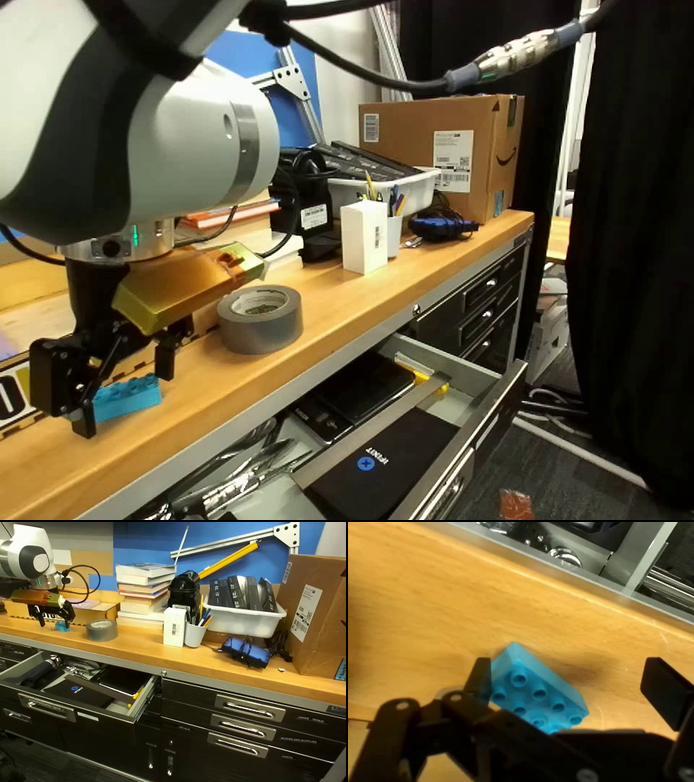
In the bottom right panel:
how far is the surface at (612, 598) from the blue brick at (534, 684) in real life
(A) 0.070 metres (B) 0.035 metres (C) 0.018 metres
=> (A) 0.070 metres
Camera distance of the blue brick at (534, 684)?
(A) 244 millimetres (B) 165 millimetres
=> (B) 165 millimetres
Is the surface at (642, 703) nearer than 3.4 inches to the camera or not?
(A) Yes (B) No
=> (B) No
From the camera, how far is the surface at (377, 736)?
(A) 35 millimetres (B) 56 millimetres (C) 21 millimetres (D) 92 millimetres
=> (D) 92 millimetres
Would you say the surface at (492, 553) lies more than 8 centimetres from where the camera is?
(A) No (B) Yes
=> (B) Yes
